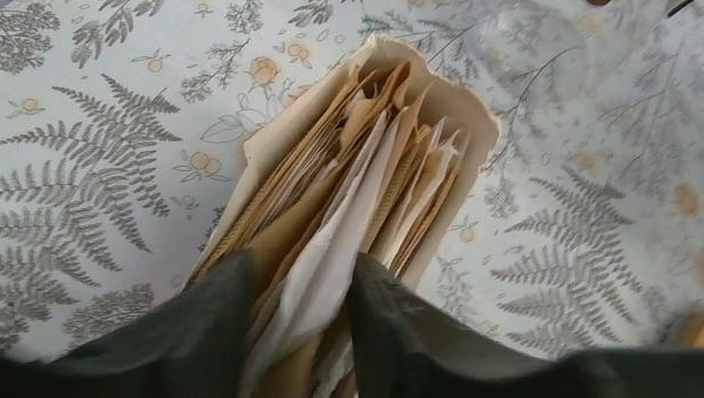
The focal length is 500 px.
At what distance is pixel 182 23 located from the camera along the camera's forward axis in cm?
30.2

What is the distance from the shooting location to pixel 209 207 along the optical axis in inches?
10.76

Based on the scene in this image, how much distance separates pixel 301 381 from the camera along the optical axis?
0.403ft

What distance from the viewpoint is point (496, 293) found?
12.09 inches

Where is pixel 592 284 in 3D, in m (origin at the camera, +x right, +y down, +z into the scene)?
(0.151, 0.054, 0.327)

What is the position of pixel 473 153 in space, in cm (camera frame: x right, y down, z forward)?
(4.0, -1.5, 17.2)

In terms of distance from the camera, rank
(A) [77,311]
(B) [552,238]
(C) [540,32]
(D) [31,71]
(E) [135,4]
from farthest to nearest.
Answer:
(C) [540,32]
(B) [552,238]
(E) [135,4]
(D) [31,71]
(A) [77,311]

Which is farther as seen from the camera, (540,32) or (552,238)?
(540,32)

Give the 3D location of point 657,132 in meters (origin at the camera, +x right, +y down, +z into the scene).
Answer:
(0.221, -0.048, 0.381)

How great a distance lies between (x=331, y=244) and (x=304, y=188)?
0.077 feet

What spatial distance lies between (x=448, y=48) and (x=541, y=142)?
90 mm

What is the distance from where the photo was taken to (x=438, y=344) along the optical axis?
0.263ft

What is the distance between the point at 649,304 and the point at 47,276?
361mm

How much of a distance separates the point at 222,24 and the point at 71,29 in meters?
0.090

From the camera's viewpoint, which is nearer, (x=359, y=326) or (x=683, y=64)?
(x=359, y=326)

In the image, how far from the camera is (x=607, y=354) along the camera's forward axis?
0.035 meters

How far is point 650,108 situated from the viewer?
1.268 feet

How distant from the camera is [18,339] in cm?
22.8

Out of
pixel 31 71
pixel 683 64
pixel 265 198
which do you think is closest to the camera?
pixel 265 198

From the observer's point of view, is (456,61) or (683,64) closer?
(456,61)

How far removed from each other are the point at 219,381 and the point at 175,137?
20.9 cm

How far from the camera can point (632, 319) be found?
328 millimetres

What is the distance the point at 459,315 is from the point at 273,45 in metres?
0.203
